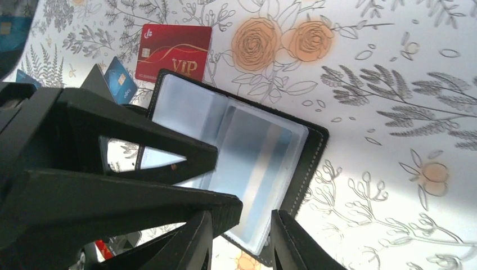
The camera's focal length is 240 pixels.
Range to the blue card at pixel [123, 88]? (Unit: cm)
24.9 cm
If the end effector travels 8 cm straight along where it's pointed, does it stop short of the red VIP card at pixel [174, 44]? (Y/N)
Y
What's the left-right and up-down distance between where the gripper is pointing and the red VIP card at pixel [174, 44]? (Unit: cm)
Left 6.4 cm, up 5.4 cm
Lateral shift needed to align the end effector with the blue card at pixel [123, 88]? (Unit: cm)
Left 12.7 cm
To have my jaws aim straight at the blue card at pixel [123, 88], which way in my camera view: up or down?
Up
